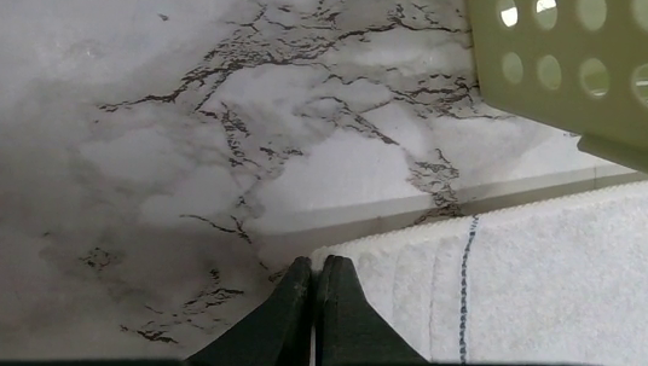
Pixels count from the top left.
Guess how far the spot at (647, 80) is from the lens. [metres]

0.100m

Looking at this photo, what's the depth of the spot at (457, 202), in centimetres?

17.7cm

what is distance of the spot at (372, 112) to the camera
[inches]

6.3in

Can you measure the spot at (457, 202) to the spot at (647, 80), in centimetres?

8.3cm

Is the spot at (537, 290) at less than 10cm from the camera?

no

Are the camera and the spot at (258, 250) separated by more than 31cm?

no

